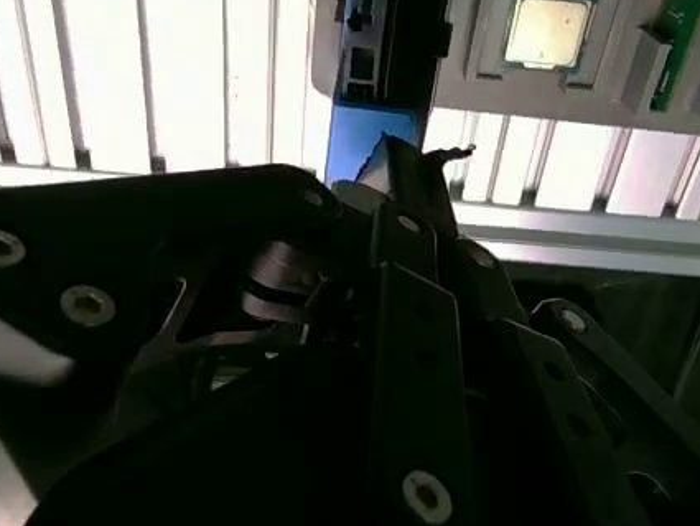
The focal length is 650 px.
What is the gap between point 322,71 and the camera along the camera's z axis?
0.303 metres

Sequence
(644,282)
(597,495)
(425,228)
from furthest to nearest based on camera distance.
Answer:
(644,282), (425,228), (597,495)

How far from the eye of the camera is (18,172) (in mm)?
348

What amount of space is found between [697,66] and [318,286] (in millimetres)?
265

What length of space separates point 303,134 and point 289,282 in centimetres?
23.2

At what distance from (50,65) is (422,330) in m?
0.291

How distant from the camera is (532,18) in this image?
0.898 ft

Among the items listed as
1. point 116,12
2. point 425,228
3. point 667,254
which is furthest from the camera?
point 667,254

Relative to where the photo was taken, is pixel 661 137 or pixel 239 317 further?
pixel 661 137

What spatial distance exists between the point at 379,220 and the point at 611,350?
1.87 inches

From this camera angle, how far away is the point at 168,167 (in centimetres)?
34.5

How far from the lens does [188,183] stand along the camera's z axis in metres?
0.100

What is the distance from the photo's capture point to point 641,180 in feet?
1.118

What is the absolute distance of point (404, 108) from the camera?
158mm

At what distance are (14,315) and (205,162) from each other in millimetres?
283

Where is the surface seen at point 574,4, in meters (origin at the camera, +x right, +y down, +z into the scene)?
(0.095, -0.110, 0.269)

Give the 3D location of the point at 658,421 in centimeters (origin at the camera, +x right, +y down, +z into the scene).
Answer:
(4.9, 2.5, 10.4)

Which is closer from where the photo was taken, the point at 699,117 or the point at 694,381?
the point at 699,117

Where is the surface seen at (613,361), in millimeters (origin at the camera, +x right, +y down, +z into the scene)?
(46, 17, 113)

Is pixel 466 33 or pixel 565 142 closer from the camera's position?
pixel 466 33

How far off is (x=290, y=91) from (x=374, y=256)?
230 mm

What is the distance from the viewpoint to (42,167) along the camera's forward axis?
1.140 ft

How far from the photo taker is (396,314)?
0.295 ft
